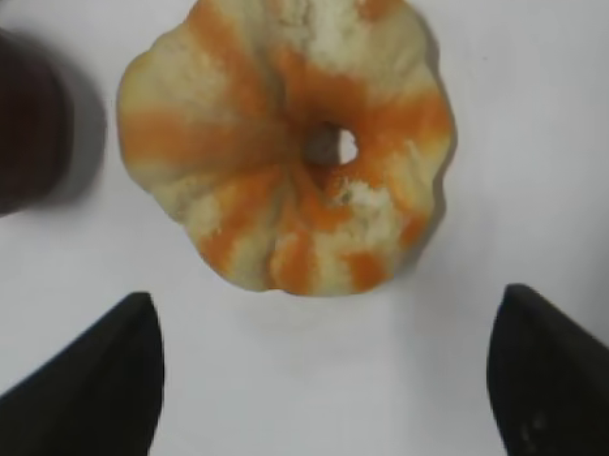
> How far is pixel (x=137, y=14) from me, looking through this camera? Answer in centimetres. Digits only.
22.9
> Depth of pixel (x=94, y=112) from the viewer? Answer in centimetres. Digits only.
24.3
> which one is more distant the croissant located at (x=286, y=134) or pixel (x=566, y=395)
croissant located at (x=286, y=134)
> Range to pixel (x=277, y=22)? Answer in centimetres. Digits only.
18.0
